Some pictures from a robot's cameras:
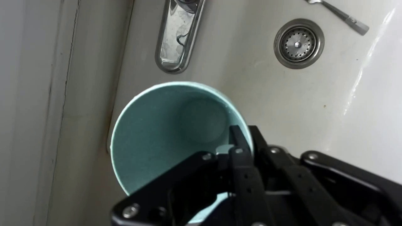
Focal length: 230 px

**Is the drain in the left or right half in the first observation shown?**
Right.

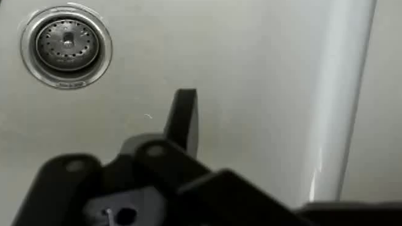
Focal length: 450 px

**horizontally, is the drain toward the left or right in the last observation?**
Left.

